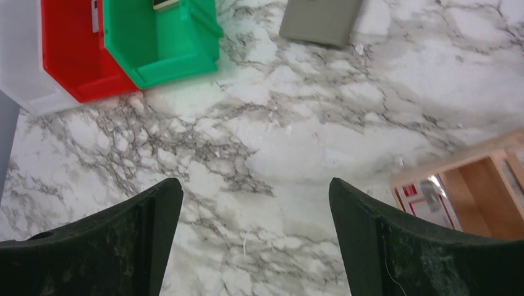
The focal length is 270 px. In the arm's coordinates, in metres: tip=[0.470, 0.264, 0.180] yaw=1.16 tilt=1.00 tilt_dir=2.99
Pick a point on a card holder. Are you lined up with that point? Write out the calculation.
Card holder: at (319, 20)
Spot straight below the gripper: (315, 176)
Error right in the picture ≈ 0.015 m
Error up in the picture ≈ 0.164 m
Picture right, in the arm's axes = (cos(yaw), sin(yaw)) = (cos(1.16), sin(1.16)) = (0.399, 0.917)
Picture up, in the arm's axes = (-sin(yaw), cos(yaw)) = (-0.917, 0.399)
Move = error right × picture right + error up × picture up = 0.015 × (0.399, 0.917) + 0.164 × (-0.917, 0.399) = (-0.144, 0.079) m
Goal = tip + move = (0.470, 0.264) + (-0.144, 0.079) = (0.326, 0.343) m
Length of the move = √((-0.144)² + 0.079²) = 0.164 m
Lined up (within 0.02 m)? 0.164 ≥ 0.02, so no
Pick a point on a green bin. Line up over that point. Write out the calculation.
Green bin: at (160, 43)
Spot straight below the gripper: (315, 176)
Error right in the picture ≈ -0.213 m
Error up in the picture ≈ 0.191 m
Picture right, in the arm's axes = (cos(yaw), sin(yaw)) = (cos(1.16), sin(1.16)) = (0.399, 0.917)
Picture up, in the arm's axes = (-sin(yaw), cos(yaw)) = (-0.917, 0.399)
Move = error right × picture right + error up × picture up = -0.213 × (0.399, 0.917) + 0.191 × (-0.917, 0.399) = (-0.260, -0.119) m
Goal = tip + move = (0.470, 0.264) + (-0.260, -0.119) = (0.210, 0.145) m
Length of the move = √((-0.260)² + (-0.119)²) = 0.286 m
Lined up before the move (within 0.02 m)? 0.286 ≥ 0.02, so no
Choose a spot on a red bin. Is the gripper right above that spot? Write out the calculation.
Red bin: at (81, 65)
Spot straight below the gripper: (315, 176)
Error right in the picture ≈ -0.340 m
Error up in the picture ≈ 0.170 m
Picture right, in the arm's axes = (cos(yaw), sin(yaw)) = (cos(1.16), sin(1.16)) = (0.399, 0.917)
Picture up, in the arm's axes = (-sin(yaw), cos(yaw)) = (-0.917, 0.399)
Move = error right × picture right + error up × picture up = -0.340 × (0.399, 0.917) + 0.170 × (-0.917, 0.399) = (-0.292, -0.244) m
Goal = tip + move = (0.470, 0.264) + (-0.292, -0.244) = (0.178, 0.020) m
Length of the move = √((-0.292)² + (-0.244)²) = 0.381 m
Lined up (within 0.02 m)? 0.381 ≥ 0.02, so no
